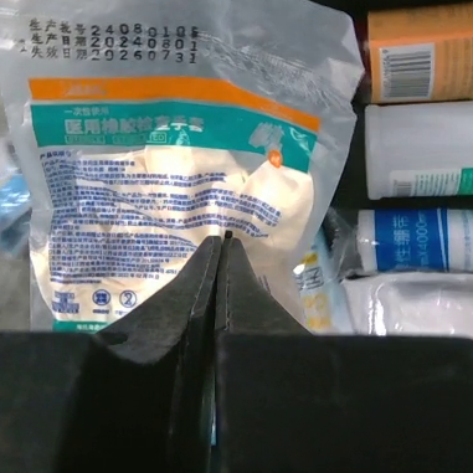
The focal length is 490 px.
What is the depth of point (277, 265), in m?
0.155
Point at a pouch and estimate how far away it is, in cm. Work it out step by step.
Pixel: (169, 153)
Edges: (14, 149), (351, 132)
Apparent size = sqrt((351 - 14)^2 + (149 - 132)^2) = 337 px
Real size ≈ 9.6 cm
Depth = focal length * real size / apparent size = 490 * 9.6 / 337 = 14.0 cm
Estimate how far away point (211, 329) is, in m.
0.085
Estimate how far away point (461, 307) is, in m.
0.238
